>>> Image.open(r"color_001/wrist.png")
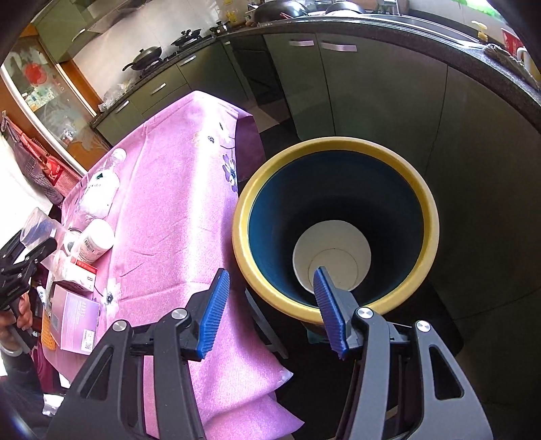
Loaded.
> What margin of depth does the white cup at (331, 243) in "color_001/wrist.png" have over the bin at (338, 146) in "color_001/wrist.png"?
7.1 centimetres.
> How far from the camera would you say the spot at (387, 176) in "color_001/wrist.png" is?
23.9 centimetres.
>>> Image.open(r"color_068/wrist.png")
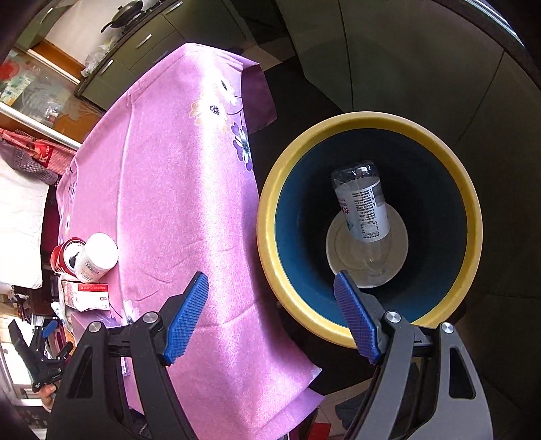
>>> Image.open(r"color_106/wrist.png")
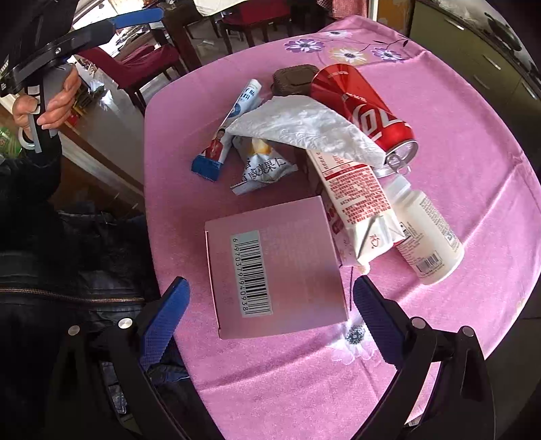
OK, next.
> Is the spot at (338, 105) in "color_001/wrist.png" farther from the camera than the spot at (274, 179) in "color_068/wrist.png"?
Yep.
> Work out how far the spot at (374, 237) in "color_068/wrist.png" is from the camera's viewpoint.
23.1 centimetres.
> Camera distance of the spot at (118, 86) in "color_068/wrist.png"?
106.5 centimetres.
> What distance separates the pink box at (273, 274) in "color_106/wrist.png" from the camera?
11.6 centimetres.
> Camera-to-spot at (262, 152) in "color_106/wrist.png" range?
16.1 centimetres.
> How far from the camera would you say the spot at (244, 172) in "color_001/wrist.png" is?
63.2 centimetres.
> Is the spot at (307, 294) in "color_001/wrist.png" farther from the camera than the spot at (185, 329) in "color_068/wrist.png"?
Yep.
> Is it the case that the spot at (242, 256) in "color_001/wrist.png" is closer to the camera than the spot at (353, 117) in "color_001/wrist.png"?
Yep.
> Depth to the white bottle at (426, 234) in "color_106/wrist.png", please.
11.5 centimetres.
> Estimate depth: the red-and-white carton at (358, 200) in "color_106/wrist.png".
12.1 centimetres.
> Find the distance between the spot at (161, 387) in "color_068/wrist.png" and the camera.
3.9 centimetres.
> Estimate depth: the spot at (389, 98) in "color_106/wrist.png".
20.7 centimetres.
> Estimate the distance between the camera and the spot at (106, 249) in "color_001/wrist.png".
22.4 centimetres.
